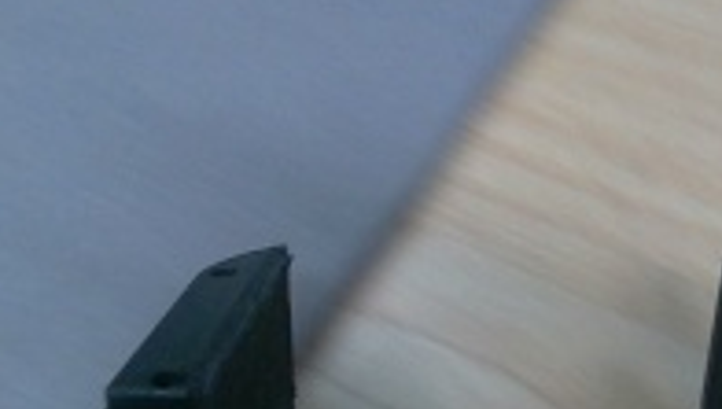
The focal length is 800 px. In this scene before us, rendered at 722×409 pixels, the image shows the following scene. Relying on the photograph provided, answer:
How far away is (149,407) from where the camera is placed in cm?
6.6

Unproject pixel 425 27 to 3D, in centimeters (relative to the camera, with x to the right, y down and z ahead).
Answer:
(1.2, -3.3, 15.3)

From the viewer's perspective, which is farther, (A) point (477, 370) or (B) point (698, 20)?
(B) point (698, 20)

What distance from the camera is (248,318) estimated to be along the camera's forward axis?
0.261 feet

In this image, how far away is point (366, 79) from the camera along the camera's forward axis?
0.479 ft

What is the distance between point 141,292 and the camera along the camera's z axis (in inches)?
4.88

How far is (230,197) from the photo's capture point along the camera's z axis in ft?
0.437

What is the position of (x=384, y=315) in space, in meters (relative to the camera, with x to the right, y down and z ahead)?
(0.004, 0.017, 0.120)

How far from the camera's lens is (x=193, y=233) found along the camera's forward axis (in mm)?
129

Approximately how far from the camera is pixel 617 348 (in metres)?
0.114

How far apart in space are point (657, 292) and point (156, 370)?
0.263ft

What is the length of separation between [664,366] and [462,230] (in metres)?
0.037

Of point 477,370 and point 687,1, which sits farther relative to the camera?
point 687,1

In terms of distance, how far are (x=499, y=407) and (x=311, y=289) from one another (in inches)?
1.33

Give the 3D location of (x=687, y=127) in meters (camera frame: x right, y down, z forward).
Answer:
(0.057, -0.013, 0.137)

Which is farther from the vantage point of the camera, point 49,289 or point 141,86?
point 141,86

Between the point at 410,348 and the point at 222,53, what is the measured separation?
6.8cm

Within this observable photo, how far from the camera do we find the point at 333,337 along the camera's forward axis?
4.66 inches

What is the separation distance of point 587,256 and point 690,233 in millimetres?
17

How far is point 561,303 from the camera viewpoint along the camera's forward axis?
0.391 feet

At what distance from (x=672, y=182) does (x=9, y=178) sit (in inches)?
4.33
